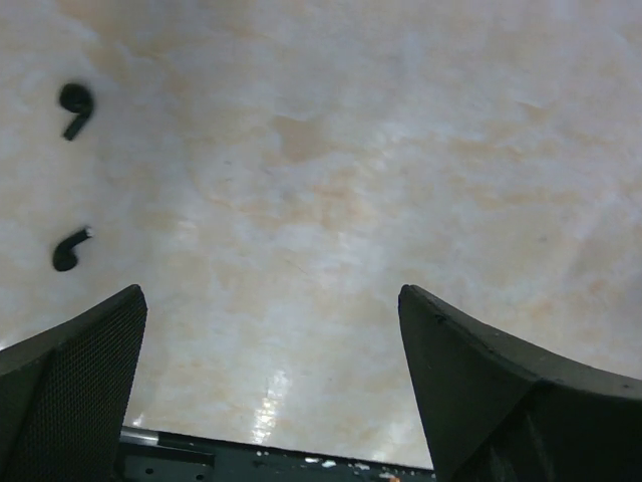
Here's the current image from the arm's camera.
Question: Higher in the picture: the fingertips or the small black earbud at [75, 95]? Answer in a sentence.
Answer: In the picture, the small black earbud at [75, 95] appears higher than the fingertips.

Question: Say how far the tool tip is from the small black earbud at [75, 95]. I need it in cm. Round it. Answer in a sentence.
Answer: The Euclidean distance from the gripper fingertips to the small black earbud at [75, 95] is 16 centimetres.

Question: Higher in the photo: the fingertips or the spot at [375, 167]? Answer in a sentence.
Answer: The spot at [375, 167] is higher in the photo.

